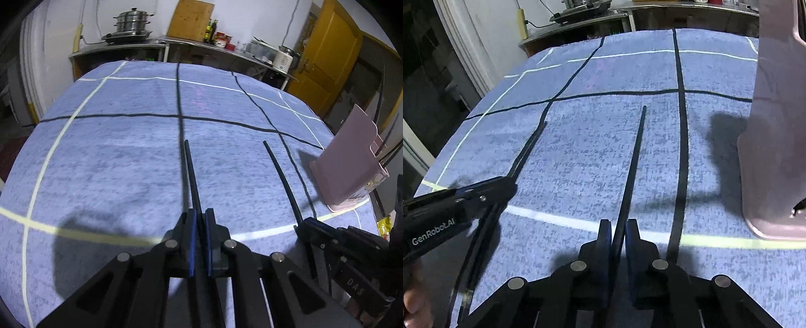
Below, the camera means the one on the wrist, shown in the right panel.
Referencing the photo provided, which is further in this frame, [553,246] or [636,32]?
[636,32]

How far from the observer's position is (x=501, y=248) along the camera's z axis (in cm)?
13.7

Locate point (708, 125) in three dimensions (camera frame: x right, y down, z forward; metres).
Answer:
(0.092, -0.035, 0.162)

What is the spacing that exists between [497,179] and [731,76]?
0.967 ft

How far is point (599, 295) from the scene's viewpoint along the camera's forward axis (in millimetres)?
63

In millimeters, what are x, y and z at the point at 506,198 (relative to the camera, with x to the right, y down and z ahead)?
(-87, 29, 162)

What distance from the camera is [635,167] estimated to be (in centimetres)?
15.5

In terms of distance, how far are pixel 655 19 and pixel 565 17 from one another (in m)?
0.59

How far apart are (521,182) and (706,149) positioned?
166mm

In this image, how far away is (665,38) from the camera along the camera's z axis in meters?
0.34

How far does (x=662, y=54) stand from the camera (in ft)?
0.95

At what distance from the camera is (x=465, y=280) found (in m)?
0.12

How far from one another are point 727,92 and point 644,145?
0.411 ft

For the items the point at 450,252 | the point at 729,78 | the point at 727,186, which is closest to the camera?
the point at 727,186

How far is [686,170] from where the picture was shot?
14.0cm

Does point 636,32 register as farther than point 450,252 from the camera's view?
Yes

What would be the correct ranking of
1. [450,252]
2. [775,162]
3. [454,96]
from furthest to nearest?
[454,96] → [450,252] → [775,162]

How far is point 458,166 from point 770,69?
34.2cm

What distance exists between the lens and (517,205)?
0.531 ft

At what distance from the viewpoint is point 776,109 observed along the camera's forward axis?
72mm

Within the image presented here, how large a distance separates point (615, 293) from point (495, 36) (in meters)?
1.35

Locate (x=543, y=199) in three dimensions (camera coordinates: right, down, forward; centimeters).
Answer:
(-5.1, 2.8, 15.9)

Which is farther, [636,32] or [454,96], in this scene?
[454,96]
